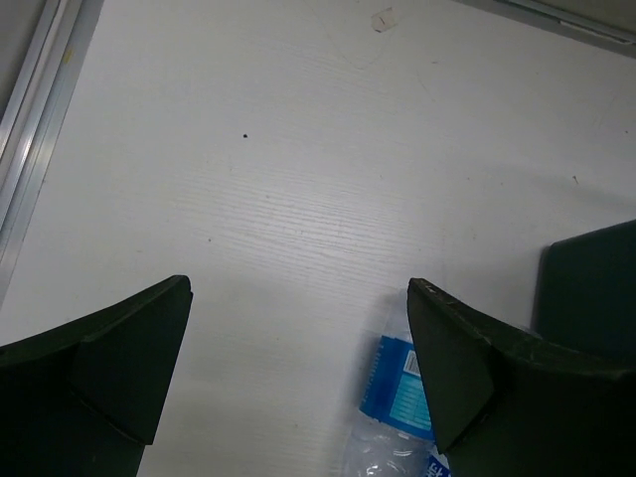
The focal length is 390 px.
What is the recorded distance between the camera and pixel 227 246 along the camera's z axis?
0.344 m

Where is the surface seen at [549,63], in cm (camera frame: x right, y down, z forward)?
(26.8, -20.2, 43.4)

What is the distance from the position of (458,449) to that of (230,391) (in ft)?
0.859

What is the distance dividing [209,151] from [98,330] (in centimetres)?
28.5

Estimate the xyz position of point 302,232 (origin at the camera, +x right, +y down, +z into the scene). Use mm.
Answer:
(-7, -9, 357)

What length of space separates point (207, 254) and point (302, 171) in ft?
0.380

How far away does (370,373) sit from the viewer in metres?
0.324

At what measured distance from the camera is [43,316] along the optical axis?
0.312m

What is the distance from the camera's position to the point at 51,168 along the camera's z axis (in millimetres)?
330

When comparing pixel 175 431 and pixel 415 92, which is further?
pixel 415 92

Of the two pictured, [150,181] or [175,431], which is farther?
[150,181]

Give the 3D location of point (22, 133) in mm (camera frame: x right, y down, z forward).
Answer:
(-250, -94, 334)

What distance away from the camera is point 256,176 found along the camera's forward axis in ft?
1.173

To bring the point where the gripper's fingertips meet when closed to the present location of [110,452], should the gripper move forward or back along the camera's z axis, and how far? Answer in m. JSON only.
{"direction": "back", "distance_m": 0.056}

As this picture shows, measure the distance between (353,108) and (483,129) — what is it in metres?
0.141

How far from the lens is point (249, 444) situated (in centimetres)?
32.2

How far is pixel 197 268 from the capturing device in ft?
1.104

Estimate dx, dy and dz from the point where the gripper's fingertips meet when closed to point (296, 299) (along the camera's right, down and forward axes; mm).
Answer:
(-7, 34, 197)

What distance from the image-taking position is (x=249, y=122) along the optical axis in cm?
36.4

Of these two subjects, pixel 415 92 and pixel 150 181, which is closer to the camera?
pixel 150 181

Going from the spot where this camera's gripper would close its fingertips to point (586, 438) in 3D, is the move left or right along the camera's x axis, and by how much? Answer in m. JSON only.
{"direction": "right", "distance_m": 0.045}

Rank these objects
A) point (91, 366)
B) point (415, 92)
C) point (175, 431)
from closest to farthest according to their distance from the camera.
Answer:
point (91, 366), point (175, 431), point (415, 92)

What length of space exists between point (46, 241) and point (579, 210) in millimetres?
514

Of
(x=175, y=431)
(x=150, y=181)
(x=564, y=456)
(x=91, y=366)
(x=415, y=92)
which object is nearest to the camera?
(x=564, y=456)

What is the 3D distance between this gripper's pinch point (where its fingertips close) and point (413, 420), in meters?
0.195

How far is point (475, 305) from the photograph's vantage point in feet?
1.227

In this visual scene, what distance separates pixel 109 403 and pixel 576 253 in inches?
15.13
